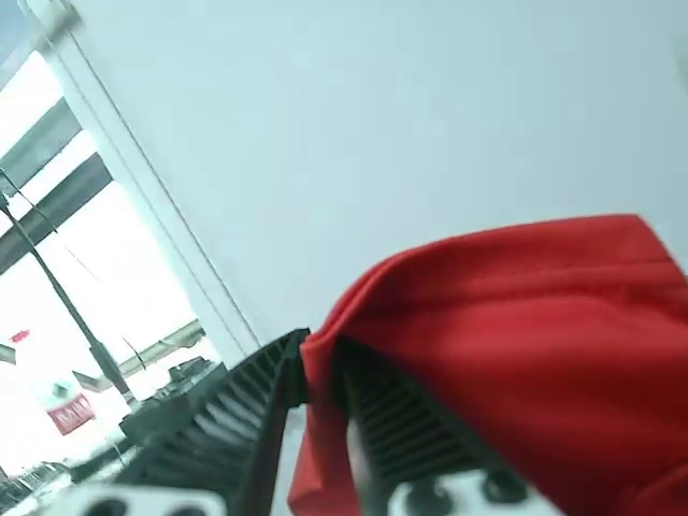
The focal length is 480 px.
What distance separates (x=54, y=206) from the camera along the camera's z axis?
2.229m

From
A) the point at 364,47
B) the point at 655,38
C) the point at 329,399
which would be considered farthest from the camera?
the point at 364,47

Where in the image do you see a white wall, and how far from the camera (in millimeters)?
(429, 129), 534 millimeters

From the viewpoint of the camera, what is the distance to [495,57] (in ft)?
1.638

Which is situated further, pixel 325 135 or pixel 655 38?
pixel 325 135

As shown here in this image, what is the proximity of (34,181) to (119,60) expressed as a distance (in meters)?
1.951

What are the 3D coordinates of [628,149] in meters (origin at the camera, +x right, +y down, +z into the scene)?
(0.277, -0.105, 0.471)

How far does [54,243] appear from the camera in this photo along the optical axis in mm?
2111

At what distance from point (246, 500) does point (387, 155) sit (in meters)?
0.508

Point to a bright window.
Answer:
[65,269]

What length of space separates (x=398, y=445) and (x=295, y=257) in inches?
21.00

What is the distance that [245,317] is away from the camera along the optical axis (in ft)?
2.146

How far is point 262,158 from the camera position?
60.7 cm

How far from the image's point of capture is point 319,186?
23.16 inches

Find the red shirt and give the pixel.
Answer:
(539, 343)

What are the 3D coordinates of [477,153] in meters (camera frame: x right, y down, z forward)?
(0.146, -0.114, 0.522)

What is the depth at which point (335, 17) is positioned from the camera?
54.4cm

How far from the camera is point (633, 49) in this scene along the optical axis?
45.6 centimetres

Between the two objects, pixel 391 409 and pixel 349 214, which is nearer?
pixel 391 409

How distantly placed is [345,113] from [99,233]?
1.928 m
